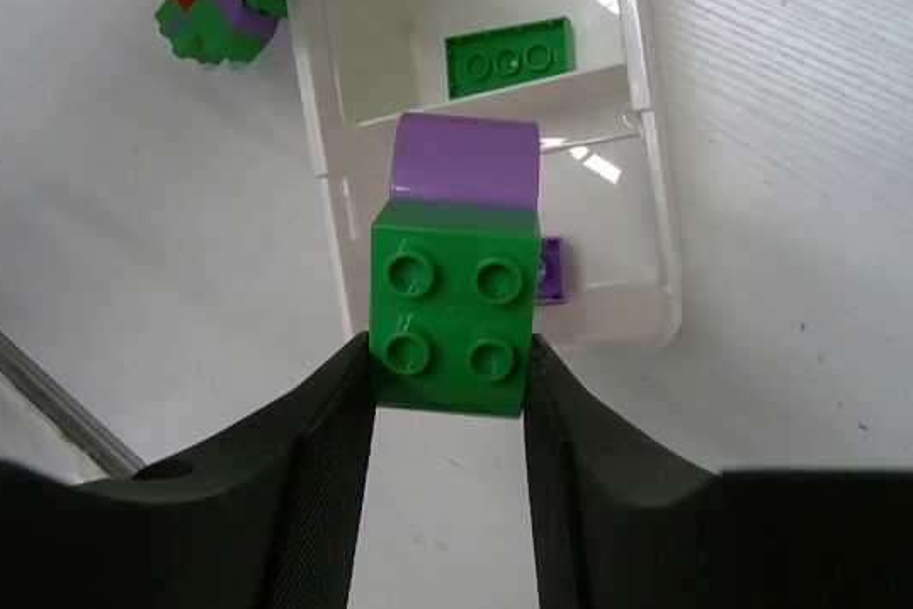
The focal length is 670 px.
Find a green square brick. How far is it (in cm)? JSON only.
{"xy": [453, 303], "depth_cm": 12.8}
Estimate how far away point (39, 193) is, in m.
0.49
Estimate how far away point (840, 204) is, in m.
0.29
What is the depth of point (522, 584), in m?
0.38
